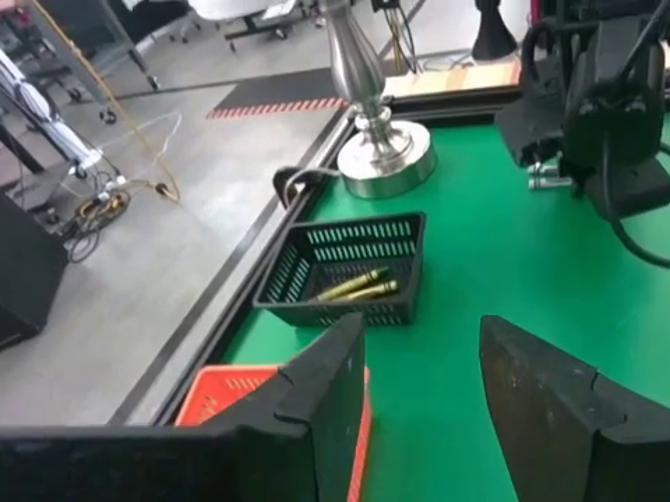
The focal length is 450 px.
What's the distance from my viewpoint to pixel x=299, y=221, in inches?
about 23.1in
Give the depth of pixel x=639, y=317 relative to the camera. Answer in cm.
about 33.8cm
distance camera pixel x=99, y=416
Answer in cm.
about 173.3cm
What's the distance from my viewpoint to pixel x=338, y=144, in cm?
about 67.8cm
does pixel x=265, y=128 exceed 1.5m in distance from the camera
yes
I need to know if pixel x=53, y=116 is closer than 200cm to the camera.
no
